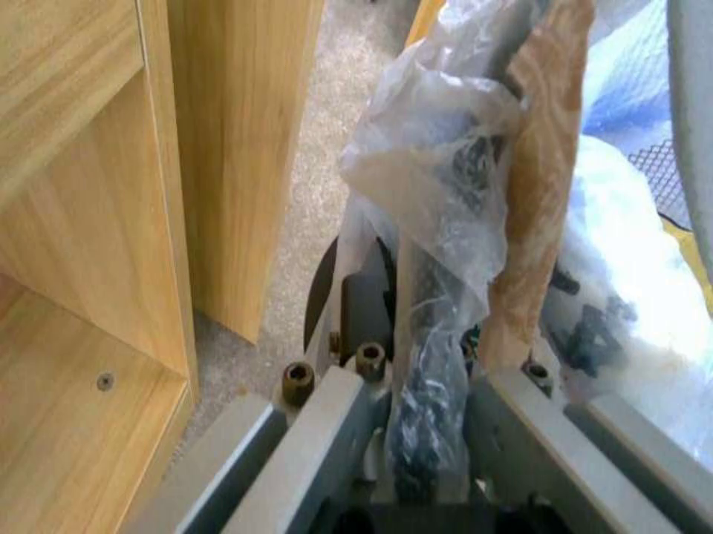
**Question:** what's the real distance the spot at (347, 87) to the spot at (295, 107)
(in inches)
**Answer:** 25.6

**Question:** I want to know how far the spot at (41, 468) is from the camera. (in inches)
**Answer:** 12.9

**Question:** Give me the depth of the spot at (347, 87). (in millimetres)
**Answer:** 871

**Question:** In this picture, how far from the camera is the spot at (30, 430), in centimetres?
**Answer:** 33.5

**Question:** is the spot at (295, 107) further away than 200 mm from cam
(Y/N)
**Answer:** Y

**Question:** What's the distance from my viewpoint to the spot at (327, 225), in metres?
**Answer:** 0.682

